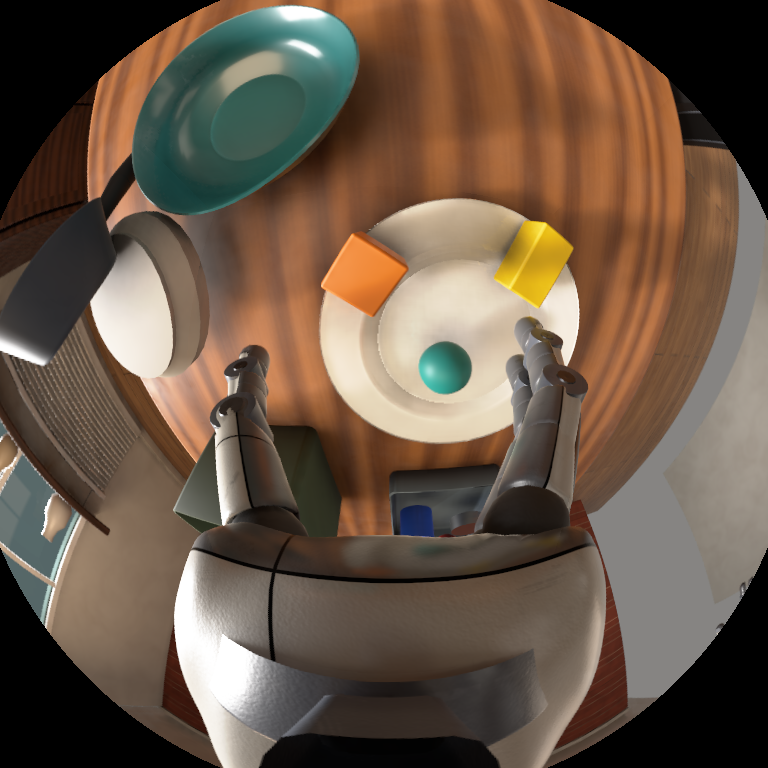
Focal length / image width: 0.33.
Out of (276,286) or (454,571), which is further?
(276,286)

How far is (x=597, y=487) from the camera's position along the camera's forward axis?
191.7cm

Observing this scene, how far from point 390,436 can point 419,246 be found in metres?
0.195

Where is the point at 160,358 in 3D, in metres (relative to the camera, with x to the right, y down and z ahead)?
(-0.165, -0.019, 0.133)

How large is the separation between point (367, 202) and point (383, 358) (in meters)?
0.123

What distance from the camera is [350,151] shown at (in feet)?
0.382

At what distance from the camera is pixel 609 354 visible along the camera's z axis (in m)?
0.201

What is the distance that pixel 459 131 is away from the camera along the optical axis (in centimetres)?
10.3

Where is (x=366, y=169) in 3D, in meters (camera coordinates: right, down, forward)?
(-0.012, -0.144, 0.125)

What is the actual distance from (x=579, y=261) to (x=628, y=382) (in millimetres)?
202

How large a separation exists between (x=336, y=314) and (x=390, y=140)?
0.134 metres

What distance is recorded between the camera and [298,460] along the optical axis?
223 mm

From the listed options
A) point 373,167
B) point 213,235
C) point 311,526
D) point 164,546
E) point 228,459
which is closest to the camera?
point 228,459

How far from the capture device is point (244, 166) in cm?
10.9

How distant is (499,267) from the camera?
0.473ft

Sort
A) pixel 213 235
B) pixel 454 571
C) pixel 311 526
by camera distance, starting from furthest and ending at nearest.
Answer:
pixel 311 526
pixel 213 235
pixel 454 571

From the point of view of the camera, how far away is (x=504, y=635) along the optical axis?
0.017 metres

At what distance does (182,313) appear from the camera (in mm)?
123

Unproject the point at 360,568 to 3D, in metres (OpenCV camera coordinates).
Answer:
(-0.003, 0.025, 0.027)

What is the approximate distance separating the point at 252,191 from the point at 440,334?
0.540 feet

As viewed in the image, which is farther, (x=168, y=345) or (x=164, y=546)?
(x=164, y=546)

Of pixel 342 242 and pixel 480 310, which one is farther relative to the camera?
pixel 480 310

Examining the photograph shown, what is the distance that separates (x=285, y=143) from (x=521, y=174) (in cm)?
16.6
